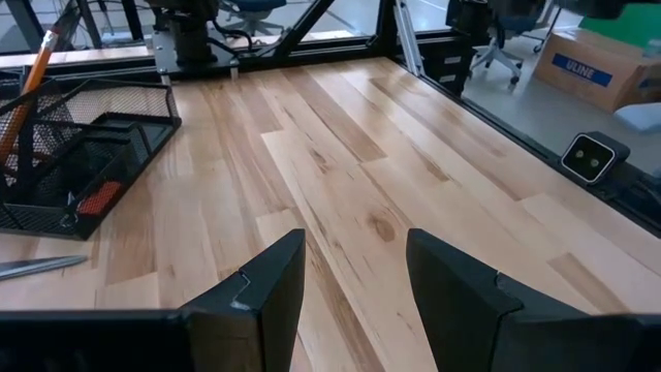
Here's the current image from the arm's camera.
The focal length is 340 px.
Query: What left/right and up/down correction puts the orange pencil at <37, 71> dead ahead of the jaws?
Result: 26.2 centimetres left / 5.3 centimetres up
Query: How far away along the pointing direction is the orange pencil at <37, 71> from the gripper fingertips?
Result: 20.1 centimetres
